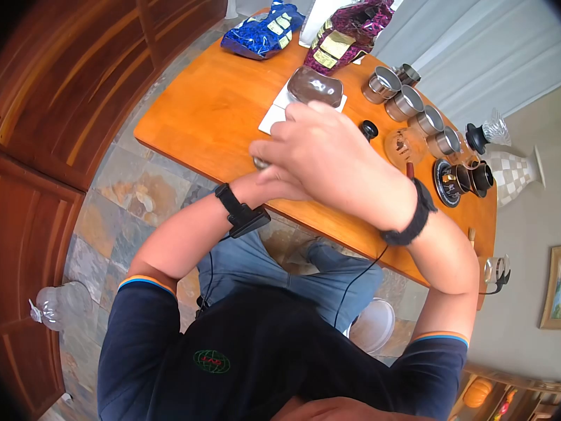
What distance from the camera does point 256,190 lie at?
0.296m

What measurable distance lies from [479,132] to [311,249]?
88.8cm

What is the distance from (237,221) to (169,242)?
104 millimetres

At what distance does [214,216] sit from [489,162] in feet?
5.440

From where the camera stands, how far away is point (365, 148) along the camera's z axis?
0.588ft

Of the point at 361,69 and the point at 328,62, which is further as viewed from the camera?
the point at 361,69

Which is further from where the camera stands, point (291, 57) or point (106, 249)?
point (106, 249)

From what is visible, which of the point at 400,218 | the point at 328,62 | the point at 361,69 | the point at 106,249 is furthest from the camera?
the point at 106,249

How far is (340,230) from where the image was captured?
39.5cm

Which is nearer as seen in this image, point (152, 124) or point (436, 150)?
point (152, 124)

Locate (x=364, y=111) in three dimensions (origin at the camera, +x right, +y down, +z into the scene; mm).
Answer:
(206, -249, 468)

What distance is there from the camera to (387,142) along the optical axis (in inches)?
17.24

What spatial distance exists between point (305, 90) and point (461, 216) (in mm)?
581

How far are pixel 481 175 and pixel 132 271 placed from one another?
0.985m

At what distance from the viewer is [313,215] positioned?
0.394m

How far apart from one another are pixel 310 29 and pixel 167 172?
37.92 inches

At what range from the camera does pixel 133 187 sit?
3.259ft

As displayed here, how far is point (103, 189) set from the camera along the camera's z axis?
945 mm

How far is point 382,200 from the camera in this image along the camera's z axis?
0.176 m

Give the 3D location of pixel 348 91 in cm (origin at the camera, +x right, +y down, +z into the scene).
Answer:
(17.3, -30.8, 47.9)

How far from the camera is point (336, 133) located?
0.172m

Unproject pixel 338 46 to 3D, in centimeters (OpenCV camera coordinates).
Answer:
(11.9, -34.7, 34.7)

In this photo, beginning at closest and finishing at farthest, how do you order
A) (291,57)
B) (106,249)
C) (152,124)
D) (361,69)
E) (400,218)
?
(400,218) → (152,124) → (291,57) → (361,69) → (106,249)
